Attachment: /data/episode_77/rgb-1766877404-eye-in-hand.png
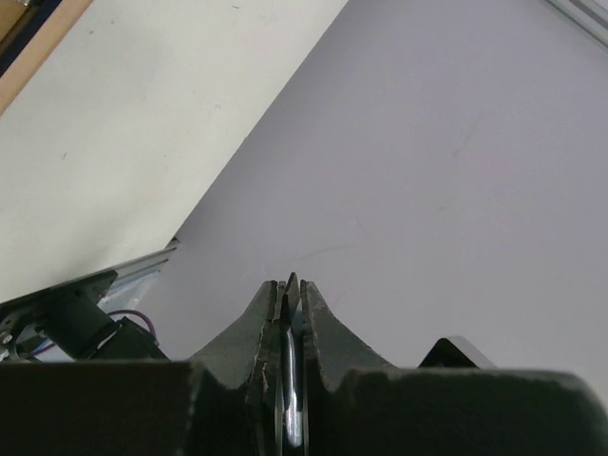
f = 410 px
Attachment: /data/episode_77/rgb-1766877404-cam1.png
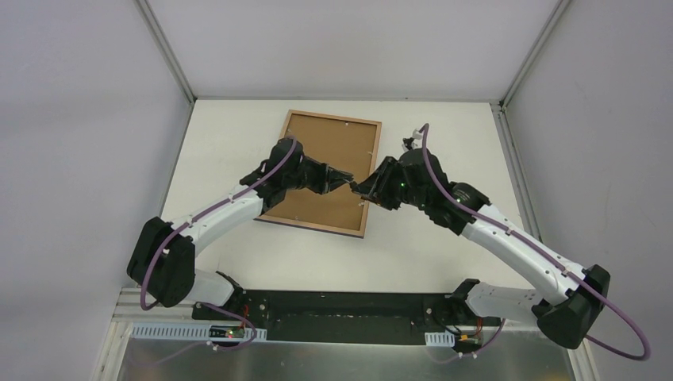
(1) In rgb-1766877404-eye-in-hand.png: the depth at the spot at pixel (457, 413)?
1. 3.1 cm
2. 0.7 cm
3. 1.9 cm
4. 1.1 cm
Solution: 1. 3.1 cm
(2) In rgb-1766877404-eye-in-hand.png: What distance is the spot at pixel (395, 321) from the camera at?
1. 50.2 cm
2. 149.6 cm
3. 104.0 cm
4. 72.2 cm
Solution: 4. 72.2 cm
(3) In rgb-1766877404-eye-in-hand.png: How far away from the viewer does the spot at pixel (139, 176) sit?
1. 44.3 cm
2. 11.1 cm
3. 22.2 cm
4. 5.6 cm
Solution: 1. 44.3 cm
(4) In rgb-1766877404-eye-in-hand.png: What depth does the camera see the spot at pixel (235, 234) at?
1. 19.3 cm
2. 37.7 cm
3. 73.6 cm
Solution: 3. 73.6 cm
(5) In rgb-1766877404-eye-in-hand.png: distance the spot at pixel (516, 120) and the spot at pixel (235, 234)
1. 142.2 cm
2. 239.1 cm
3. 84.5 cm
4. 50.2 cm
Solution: 4. 50.2 cm
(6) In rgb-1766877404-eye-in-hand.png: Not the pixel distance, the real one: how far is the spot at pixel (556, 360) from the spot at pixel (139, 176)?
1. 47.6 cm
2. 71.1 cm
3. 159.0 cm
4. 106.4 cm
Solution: 2. 71.1 cm
